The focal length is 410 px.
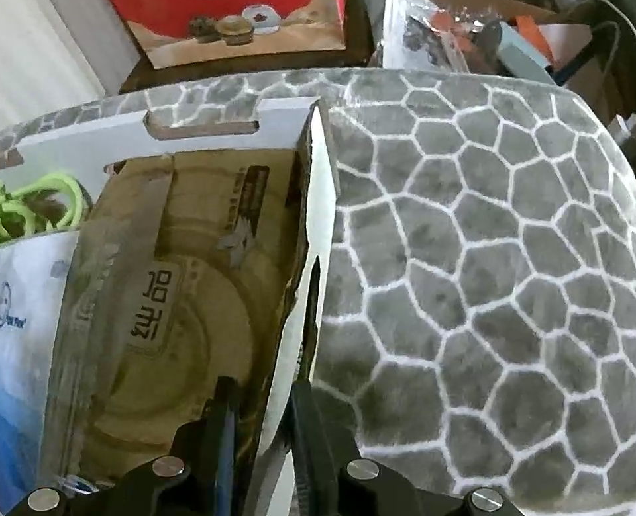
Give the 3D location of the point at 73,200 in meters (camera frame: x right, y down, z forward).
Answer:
(-0.130, -0.033, 0.189)

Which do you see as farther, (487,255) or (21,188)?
(21,188)

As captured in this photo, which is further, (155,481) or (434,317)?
(434,317)

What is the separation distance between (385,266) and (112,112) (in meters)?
0.232

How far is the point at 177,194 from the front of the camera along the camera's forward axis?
13.9 centimetres

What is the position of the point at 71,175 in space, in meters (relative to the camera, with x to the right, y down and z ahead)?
(-0.130, -0.047, 0.187)

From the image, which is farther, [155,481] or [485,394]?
[485,394]

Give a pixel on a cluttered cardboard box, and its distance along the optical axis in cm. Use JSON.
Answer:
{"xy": [477, 24], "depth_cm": 49.4}

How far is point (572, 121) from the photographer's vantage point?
8.15 inches

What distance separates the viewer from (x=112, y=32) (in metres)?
0.562

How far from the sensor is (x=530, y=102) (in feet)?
0.712

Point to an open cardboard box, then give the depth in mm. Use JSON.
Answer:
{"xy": [282, 484], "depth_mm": 105}

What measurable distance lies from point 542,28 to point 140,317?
66.7 centimetres

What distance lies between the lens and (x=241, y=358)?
113mm

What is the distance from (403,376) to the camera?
154mm

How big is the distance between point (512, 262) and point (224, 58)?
0.560 metres

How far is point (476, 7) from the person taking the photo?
503mm

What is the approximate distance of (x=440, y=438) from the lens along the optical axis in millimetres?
140

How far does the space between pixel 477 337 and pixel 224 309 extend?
0.103m
